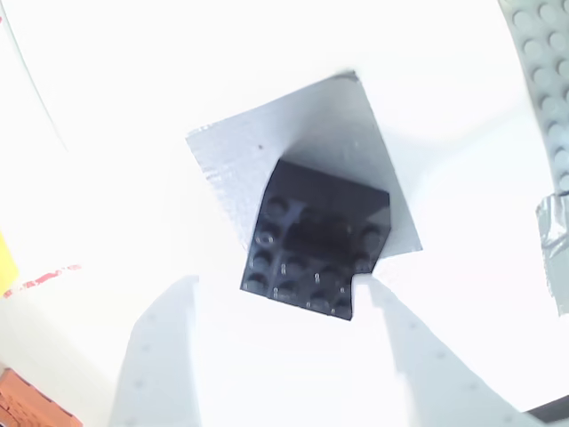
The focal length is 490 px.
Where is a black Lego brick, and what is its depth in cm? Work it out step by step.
Location: (323, 227)
Edges: (298, 305), (337, 177)
Apparent span = √((337 − 298)² + (305 − 177)²) = 134 px
Real span ≈ 3.5 cm
Distance = focal length × real span ÷ apparent span = 490 × 3.5 ÷ 134 = 12.8 cm
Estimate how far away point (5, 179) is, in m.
0.15
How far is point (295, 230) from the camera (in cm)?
12.1
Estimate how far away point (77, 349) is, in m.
0.19
